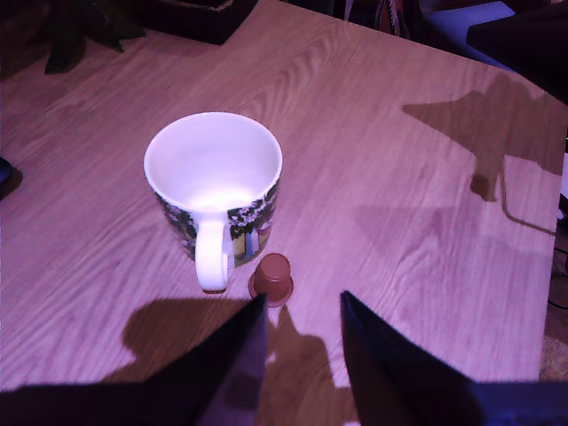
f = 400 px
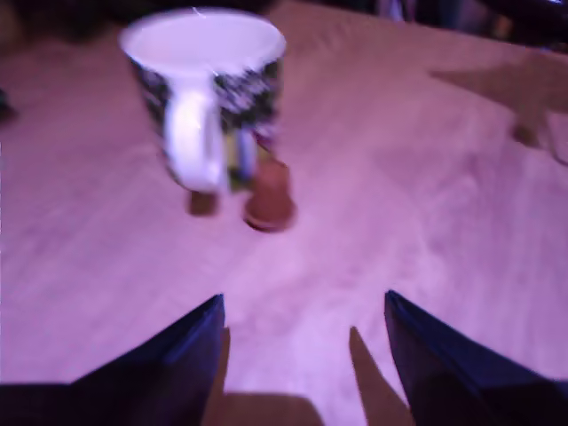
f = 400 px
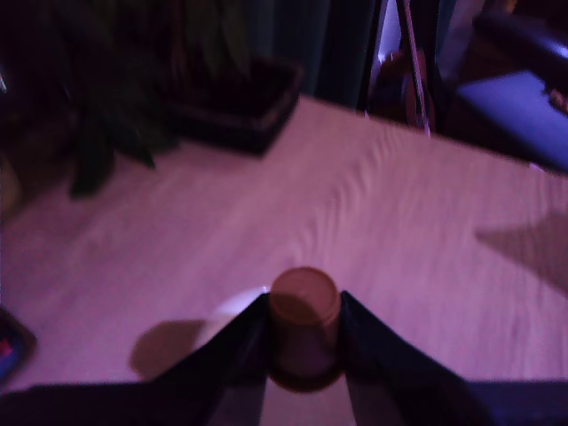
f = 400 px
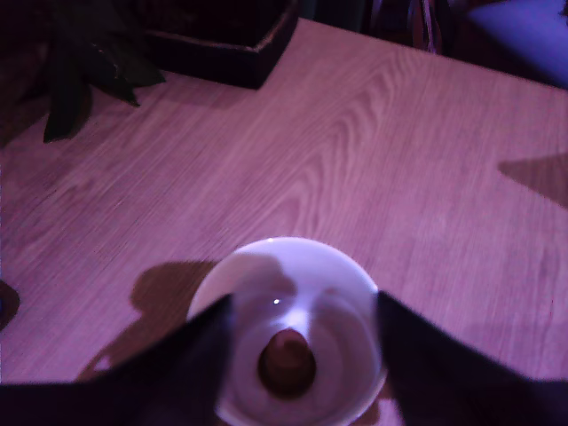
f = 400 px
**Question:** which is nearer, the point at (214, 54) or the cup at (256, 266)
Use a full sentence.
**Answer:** Between the point at (214, 54) and the cup at (256, 266), the one more in the foreground is the cup at (256, 266).

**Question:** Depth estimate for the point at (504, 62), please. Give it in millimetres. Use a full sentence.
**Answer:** In camera coordinates, the point at (504, 62) has a depth of 791 millimeters.

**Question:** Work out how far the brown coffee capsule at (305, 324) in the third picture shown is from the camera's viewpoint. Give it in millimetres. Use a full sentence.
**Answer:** From the lens, the brown coffee capsule at (305, 324) in the third picture shown is about 100 millimeters away.

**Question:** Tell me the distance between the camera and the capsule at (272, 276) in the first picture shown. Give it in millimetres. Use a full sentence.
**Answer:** The capsule at (272, 276) in the first picture shown lies at roughly 249 millimeters from the camera.

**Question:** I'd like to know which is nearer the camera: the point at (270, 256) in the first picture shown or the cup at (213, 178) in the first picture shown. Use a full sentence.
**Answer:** Measured from the camera, the closer of the point at (270, 256) in the first picture shown and the cup at (213, 178) in the first picture shown is the point at (270, 256) in the first picture shown.

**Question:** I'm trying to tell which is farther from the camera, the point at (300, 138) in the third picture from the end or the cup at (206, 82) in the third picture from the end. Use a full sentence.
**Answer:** Of the point at (300, 138) in the third picture from the end and the cup at (206, 82) in the third picture from the end, the camera is farther from the point at (300, 138) in the third picture from the end.

